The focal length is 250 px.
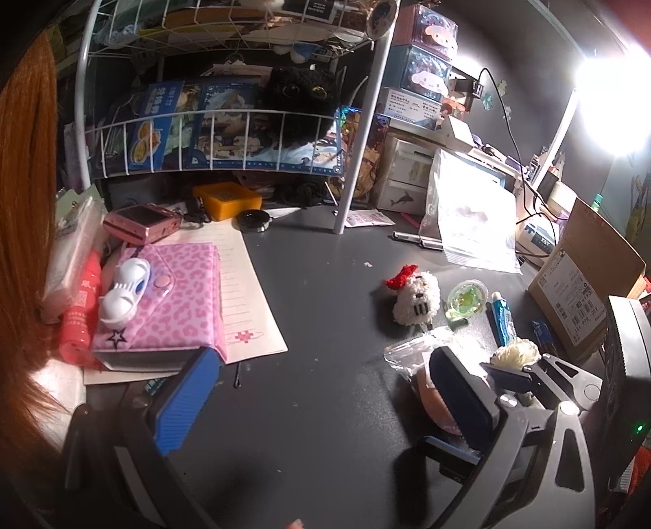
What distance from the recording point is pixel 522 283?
33.4cm

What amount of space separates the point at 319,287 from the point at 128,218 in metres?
0.193

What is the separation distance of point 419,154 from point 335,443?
0.397 meters

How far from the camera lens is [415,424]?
0.148 m

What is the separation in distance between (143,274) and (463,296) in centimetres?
29.5

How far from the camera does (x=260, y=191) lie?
0.354 m

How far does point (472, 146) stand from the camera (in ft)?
0.979

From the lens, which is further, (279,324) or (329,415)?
(279,324)

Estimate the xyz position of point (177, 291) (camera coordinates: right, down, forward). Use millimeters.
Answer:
(-104, 12, 155)

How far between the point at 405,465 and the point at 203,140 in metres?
0.349

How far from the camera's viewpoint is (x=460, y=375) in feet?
0.272

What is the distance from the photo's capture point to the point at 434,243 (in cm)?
33.9

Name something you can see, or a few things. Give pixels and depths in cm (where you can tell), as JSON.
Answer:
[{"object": "orange box", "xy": [226, 200], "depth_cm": 27.7}, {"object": "pink leopard-print pouch", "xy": [179, 301], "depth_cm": 15.0}, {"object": "white wire rack", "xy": [211, 122]}]

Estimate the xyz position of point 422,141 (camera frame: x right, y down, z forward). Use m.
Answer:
(0.159, -0.217, 0.342)

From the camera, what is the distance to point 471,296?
233mm

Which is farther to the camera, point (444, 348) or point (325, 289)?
point (325, 289)

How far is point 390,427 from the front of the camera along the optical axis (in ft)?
0.476
